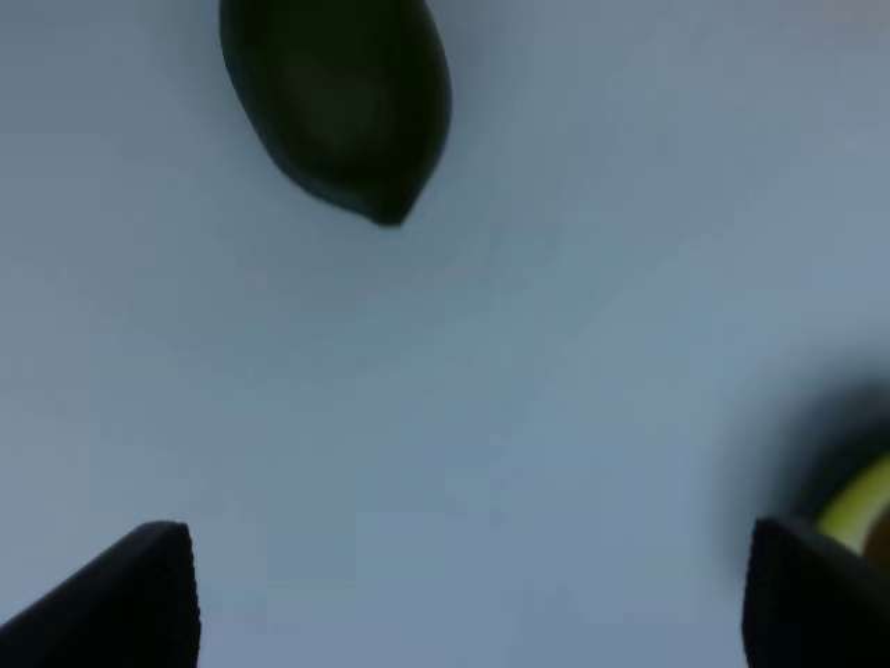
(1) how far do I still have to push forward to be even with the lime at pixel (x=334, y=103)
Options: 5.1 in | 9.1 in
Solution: 5.1 in
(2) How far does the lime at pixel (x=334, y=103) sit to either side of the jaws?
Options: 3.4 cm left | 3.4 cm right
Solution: 3.4 cm left
